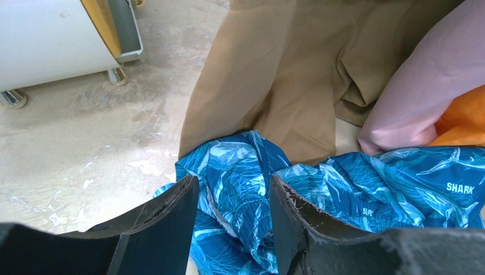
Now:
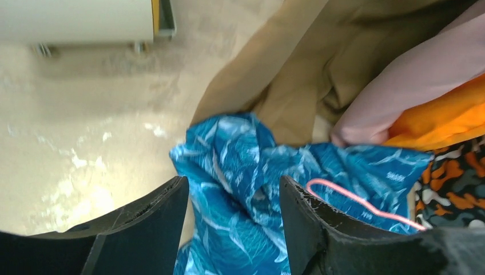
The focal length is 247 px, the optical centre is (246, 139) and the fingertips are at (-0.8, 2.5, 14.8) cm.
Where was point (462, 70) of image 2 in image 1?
out of view
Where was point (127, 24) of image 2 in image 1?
[76, 51]
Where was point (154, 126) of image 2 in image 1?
[141, 163]
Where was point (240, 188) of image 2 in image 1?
[242, 235]
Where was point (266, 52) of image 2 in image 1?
[241, 52]
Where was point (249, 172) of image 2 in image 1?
[250, 213]
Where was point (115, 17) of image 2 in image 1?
[56, 45]
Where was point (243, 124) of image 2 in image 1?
[240, 147]
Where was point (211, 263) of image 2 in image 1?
out of view
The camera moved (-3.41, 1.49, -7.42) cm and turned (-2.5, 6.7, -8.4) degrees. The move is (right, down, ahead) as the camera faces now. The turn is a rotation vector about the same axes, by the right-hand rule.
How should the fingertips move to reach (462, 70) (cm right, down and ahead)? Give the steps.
Match in image 1: out of view, so can't triangulate
Depth by eye ≈ 23.4 cm
Right of the camera ≈ 20.8 cm
Down from the camera ≈ -6.6 cm
From the fingertips = (right, down, depth) - fingertips = (20.8, -6.6, 23.4) - (-0.8, 2.5, 14.8) = (21.6, -9.1, 8.6) cm
Between the fingers? no
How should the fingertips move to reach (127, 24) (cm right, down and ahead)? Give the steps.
Match in image 1: (76, 51)
Lens distortion: small
With the camera's turn undone = (76, 51) rotated by (2.5, -6.7, 8.4) degrees = (43, 1)
Disparity in x = 43 - 127 = -84 px
Pixels from centre = 43 - 246 = -203 px
Depth = (focal length * move right - pixels from centre * move ahead) / disparity = (247 * (-3.41) - (-203) * (-7.42)) / (-84) = (-842.27 - 1506.26) / (-84) = -2348.53 / (-84) = 28.0 cm
Right of the camera ≈ -13.6 cm
Down from the camera ≈ -13.3 cm
From the fingertips = (right, down, depth) - fingertips = (-13.6, -13.3, 28.0) - (-0.8, 2.5, 14.8) = (-12.8, -15.8, 13.2) cm
Between the fingers? no
